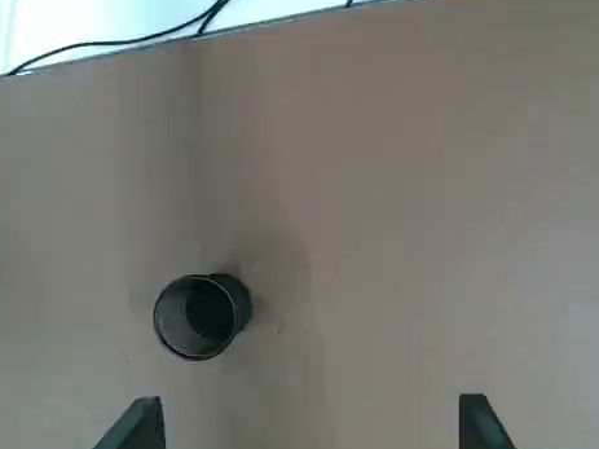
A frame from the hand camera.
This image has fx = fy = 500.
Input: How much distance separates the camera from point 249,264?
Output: 630 mm
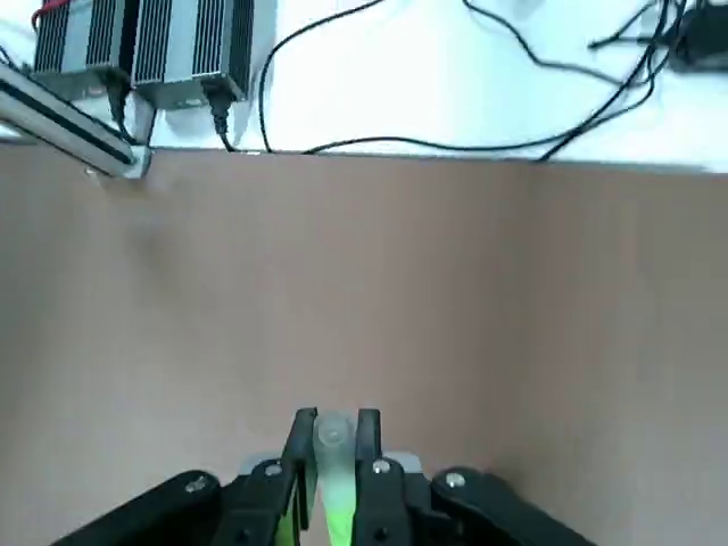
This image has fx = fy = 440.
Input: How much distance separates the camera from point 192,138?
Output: 531 mm
